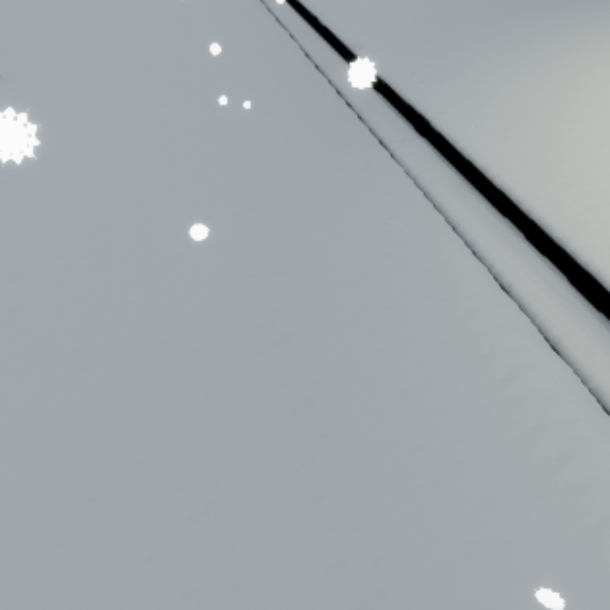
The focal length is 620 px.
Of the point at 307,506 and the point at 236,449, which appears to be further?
the point at 236,449

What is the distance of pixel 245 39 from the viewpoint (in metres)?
10.9

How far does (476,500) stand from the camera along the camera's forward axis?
2.98m

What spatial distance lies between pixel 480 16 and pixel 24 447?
9.56m

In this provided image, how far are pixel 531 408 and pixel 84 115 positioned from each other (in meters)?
6.74

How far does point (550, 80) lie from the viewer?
7573 millimetres

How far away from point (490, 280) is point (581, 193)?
1.17 m

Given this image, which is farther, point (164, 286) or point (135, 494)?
point (164, 286)

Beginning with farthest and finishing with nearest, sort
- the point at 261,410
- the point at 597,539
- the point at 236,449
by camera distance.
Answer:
1. the point at 261,410
2. the point at 236,449
3. the point at 597,539

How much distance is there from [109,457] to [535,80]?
652 centimetres

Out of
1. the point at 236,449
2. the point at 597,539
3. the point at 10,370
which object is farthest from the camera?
the point at 10,370

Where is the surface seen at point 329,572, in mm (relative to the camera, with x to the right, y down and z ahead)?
(107, 1196, 2632)

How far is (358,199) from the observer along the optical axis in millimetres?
5806

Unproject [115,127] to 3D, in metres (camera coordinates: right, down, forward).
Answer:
(-2.28, -2.05, 7.65)

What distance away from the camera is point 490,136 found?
6.20m

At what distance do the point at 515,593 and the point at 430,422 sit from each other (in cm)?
106

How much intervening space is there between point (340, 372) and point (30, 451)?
1.86 meters

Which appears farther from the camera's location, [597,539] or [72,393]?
[72,393]

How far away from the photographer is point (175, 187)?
6.14m

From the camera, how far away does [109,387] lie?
370cm

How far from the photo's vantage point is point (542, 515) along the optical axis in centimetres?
290

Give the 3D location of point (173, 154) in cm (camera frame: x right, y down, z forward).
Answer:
(-142, -155, 687)

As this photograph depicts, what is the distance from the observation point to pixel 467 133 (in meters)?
6.21
